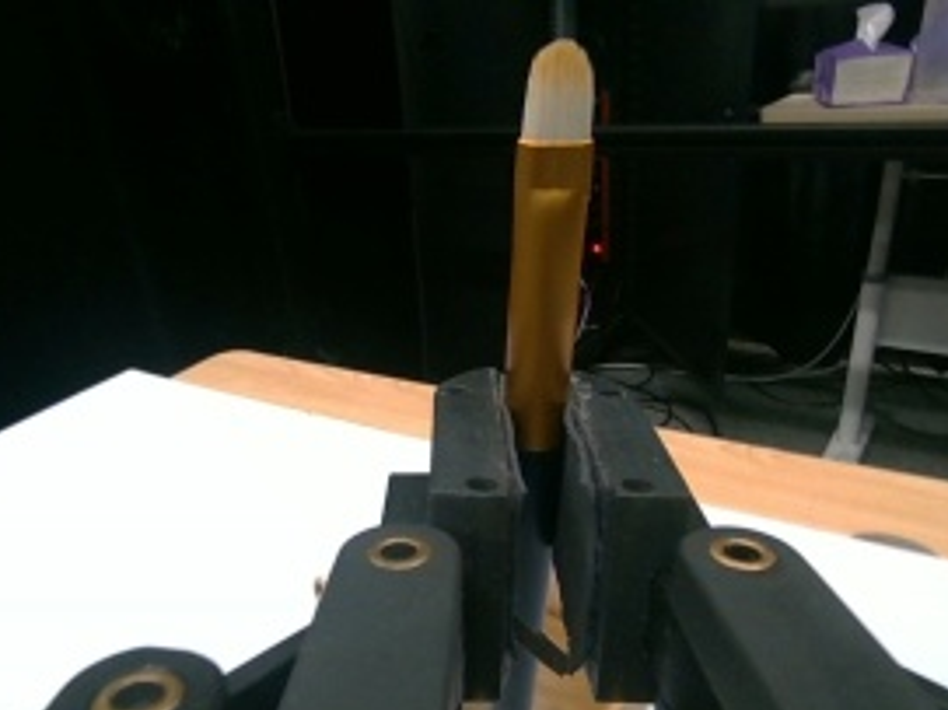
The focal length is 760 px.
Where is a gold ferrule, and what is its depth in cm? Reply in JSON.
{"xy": [554, 166], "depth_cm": 9.1}
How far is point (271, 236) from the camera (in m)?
1.47
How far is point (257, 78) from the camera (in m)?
1.35
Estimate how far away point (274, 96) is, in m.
1.38
